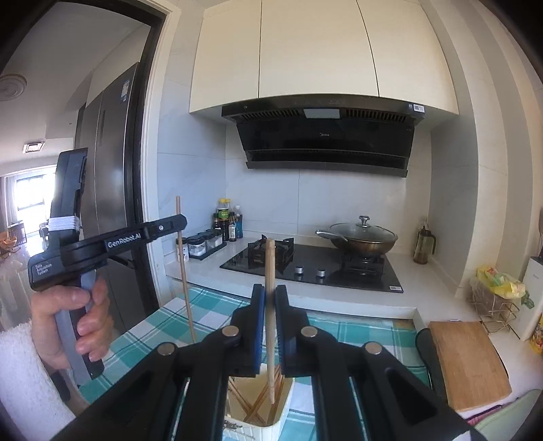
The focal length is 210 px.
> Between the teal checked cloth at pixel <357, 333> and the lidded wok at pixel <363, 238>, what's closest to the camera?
The teal checked cloth
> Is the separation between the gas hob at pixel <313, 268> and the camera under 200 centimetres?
Yep
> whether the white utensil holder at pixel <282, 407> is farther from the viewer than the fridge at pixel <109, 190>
Nope
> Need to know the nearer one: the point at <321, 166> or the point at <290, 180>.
The point at <321, 166>
